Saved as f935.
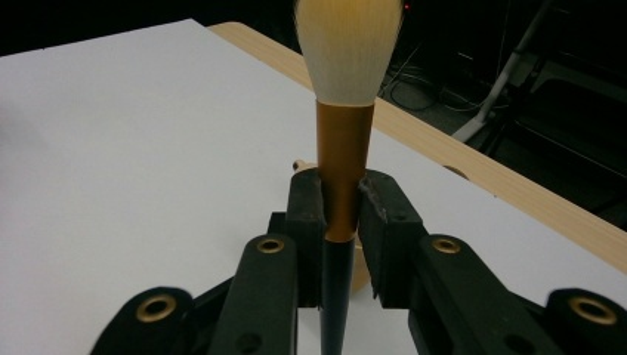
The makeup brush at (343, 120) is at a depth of 3.0 inches.
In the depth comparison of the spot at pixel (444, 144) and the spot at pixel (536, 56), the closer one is the spot at pixel (444, 144).
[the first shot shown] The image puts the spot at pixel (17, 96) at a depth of 15.5 inches.
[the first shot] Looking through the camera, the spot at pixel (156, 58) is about 19.4 inches away.
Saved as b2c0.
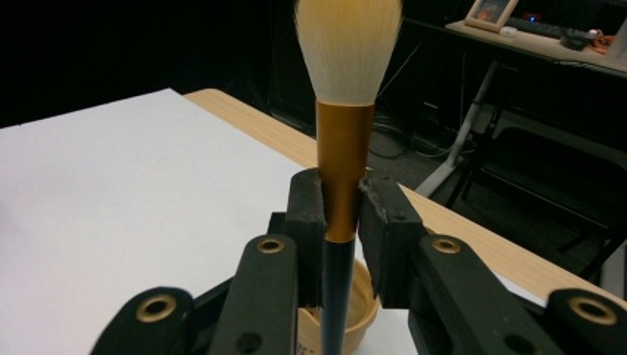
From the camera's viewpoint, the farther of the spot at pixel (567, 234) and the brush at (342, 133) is the spot at pixel (567, 234).
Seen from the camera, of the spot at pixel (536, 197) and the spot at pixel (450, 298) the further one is the spot at pixel (536, 197).
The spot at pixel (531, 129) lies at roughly 53.0 inches from the camera.
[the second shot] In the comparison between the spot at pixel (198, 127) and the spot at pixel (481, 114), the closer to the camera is the spot at pixel (198, 127).
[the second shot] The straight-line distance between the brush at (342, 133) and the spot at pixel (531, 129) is 62.0 inches.
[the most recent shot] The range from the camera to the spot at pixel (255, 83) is 64.5 inches.
